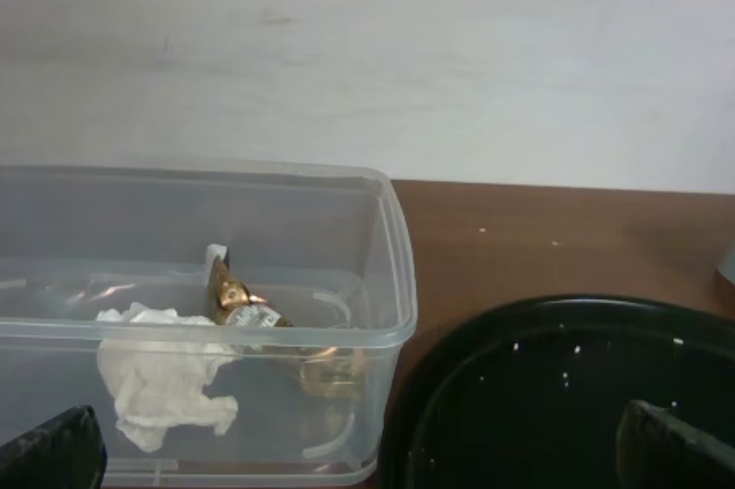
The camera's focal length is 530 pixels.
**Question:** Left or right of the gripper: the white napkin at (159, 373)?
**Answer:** left

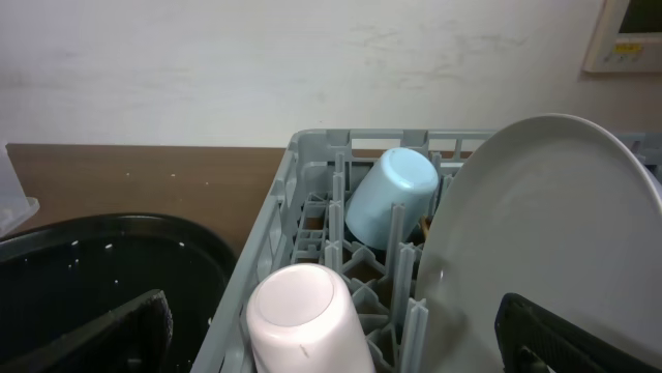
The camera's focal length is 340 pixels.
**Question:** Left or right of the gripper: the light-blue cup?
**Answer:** right

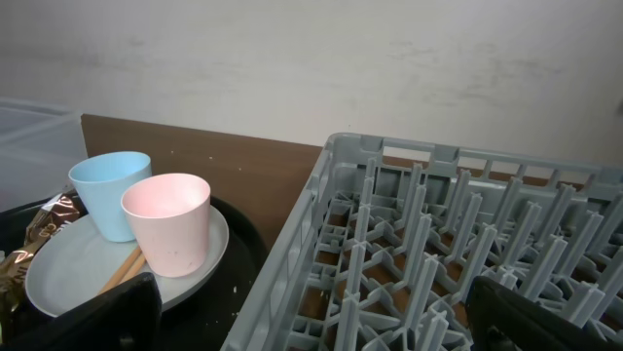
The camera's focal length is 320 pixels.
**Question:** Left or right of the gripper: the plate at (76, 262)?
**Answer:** left

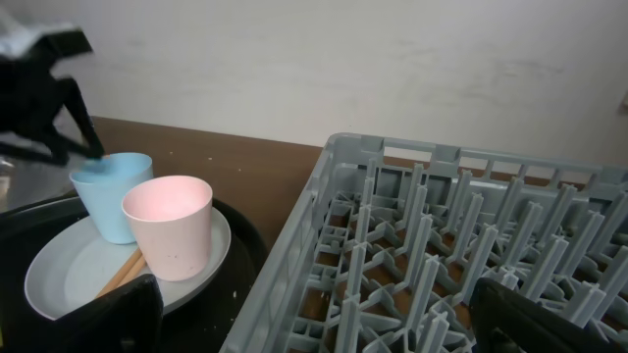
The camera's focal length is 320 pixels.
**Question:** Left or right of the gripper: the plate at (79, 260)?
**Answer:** left

